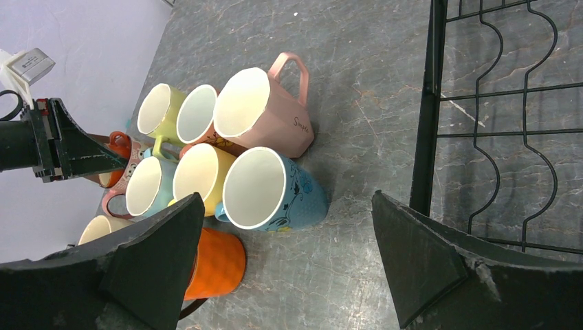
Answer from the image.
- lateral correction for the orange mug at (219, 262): 3 inches to the left.
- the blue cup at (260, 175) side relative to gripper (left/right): Left.
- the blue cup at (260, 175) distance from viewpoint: 13 inches.
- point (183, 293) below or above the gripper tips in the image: Below.
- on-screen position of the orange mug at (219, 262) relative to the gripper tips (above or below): Below.
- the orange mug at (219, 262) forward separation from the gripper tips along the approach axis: 2 inches.
